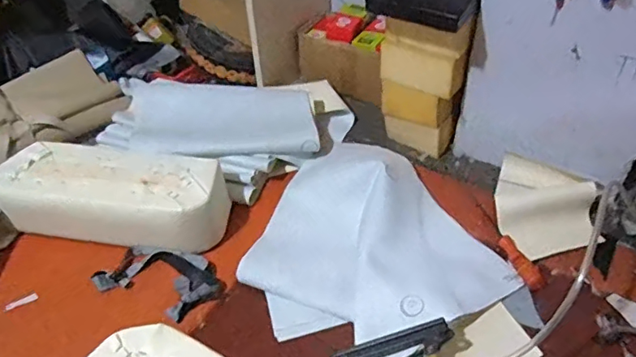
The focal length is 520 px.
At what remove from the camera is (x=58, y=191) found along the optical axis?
0.90m

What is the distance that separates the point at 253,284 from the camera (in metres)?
0.86

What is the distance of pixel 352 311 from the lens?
80.0 centimetres

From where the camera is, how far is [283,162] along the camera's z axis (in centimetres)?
104.3

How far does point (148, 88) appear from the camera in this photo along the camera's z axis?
3.729 feet

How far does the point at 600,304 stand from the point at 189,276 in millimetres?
660

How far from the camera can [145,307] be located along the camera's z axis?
847 millimetres

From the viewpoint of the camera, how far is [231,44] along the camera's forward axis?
47.27 inches

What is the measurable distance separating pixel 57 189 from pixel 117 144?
0.566 feet

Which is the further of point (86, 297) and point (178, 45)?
point (178, 45)

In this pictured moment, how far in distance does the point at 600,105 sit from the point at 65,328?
940mm

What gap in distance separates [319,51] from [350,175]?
0.35 metres

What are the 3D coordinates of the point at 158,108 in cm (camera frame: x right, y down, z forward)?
(-33.1, -14.7, 108.7)

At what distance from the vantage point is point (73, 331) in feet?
2.68

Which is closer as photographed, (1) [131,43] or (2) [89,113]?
(2) [89,113]

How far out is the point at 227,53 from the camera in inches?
47.25

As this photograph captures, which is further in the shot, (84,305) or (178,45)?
(178,45)

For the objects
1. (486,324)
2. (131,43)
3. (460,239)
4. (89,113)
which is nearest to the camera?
(486,324)

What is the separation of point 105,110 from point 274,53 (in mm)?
384

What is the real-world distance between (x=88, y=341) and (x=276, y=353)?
28.9 cm

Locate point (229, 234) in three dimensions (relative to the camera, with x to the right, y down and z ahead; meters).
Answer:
(-0.162, 0.103, 0.957)

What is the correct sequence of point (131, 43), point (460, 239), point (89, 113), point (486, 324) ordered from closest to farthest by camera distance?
point (486, 324) → point (460, 239) → point (89, 113) → point (131, 43)

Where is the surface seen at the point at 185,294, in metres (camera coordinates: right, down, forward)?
(-0.211, 0.185, 0.840)
